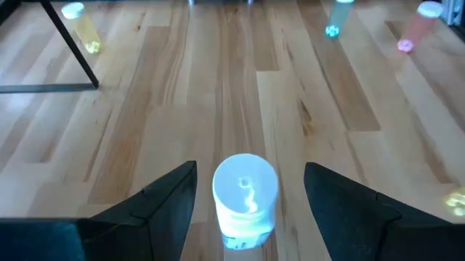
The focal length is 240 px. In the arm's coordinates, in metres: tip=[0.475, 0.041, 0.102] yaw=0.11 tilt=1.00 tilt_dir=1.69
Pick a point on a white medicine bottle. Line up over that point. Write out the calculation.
White medicine bottle: at (244, 199)
Spot straight below the gripper: (253, 197)
Offset right in the image ≈ -0.005 m
Offset up in the image ≈ -0.001 m
Image right, in the arm's axes = (cos(yaw), sin(yaw)) = (cos(0.11), sin(0.11)) = (0.994, 0.110)
Image up, in the arm's axes = (-sin(yaw), cos(yaw)) = (-0.110, 0.994)
Move = offset right × image right + offset up × image up = -0.005 × (0.994, 0.110) + (-0.001) × (-0.110, 0.994) = (-0.005, -0.002) m
Target = tip + move = (0.475, 0.041) + (-0.005, -0.002) = (0.470, 0.039) m
Distance to move = √((-0.005)² + (-0.002)²) = 0.005 m
Lined up before the move (within 0.02 m)? 0.005 < 0.02, so yes
